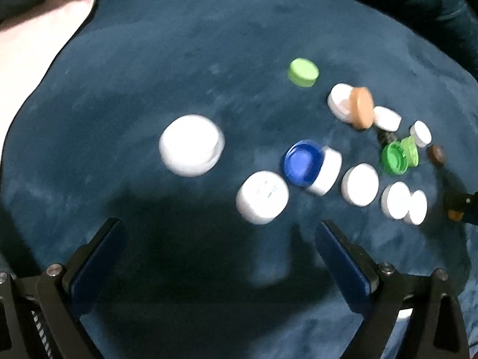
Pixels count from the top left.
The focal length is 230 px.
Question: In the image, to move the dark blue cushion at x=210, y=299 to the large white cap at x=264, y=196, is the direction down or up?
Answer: up

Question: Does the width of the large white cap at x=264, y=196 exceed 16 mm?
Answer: yes

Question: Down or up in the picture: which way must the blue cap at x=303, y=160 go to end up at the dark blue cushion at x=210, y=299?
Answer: down

